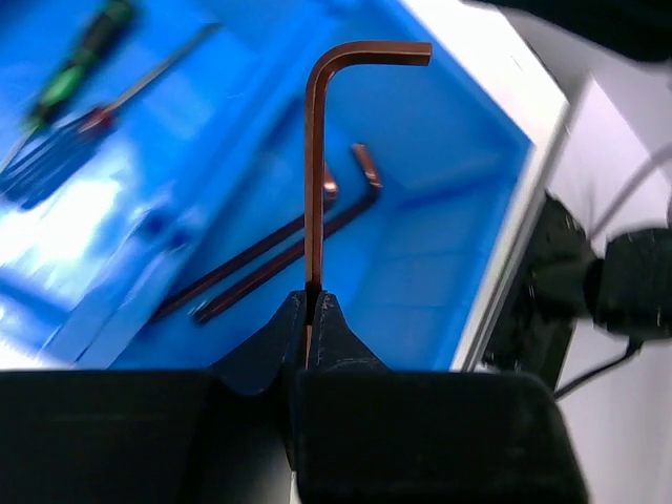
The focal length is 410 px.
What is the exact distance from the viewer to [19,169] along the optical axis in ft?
0.724

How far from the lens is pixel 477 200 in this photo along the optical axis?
0.260 metres

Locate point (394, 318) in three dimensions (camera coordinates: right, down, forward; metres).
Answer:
(0.042, 0.039, 0.260)

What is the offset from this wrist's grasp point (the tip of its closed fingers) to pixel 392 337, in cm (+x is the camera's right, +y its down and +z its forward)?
(4.4, 3.3, 10.2)

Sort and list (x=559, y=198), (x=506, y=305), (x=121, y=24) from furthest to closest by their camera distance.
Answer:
(x=559, y=198) > (x=506, y=305) > (x=121, y=24)

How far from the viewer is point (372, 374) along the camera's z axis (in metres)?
0.034

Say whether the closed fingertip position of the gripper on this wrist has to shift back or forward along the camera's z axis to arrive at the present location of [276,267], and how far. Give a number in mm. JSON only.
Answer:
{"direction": "forward", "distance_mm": 132}

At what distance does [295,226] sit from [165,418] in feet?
0.864

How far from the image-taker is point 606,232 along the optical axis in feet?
1.623

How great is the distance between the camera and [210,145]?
163 millimetres

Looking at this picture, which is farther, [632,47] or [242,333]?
[242,333]

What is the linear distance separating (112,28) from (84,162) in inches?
3.11

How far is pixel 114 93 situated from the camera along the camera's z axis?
24.6 centimetres

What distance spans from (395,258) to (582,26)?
0.585ft

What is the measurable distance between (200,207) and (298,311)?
0.218ft

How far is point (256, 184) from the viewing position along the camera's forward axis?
285 millimetres

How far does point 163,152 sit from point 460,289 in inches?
7.77

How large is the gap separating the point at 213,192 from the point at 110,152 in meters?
0.123

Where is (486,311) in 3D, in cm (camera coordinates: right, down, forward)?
(15.0, 5.2, 38.8)

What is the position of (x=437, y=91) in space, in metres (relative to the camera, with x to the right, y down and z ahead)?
(0.065, -0.098, 0.246)

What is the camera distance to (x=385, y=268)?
0.991ft

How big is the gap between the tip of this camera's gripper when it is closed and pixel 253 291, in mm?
137

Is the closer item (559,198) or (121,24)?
(121,24)

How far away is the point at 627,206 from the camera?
0.523 m

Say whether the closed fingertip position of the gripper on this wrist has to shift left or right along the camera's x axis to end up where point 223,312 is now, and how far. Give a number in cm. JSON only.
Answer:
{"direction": "left", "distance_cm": 6.3}

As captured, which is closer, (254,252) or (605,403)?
(254,252)

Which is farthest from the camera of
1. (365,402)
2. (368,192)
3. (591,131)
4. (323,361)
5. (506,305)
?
(591,131)
